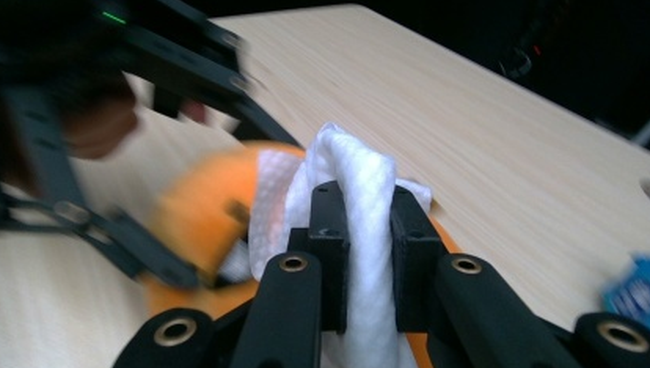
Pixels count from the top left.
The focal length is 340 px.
- Looking at this photo, what's the depth of the bunched white wipe seen at <361, 176> (metres)? Tell me briefly.
- 0.091 meters or so.
- Does the spot at pixel <149, 162> or the spot at pixel <113, 29> sit farther from the camera? Tell me briefly.
- I think the spot at pixel <149, 162>.
- Which lies at the greater depth: the spot at pixel <430, 178> or the spot at pixel <288, 211>? Tell me briefly.
- The spot at pixel <430, 178>, I'd say.
- Who's closer to the camera, the spot at pixel <583, 66> or the spot at pixel <500, 142>? Tell me briefly.
- The spot at pixel <500, 142> is closest.
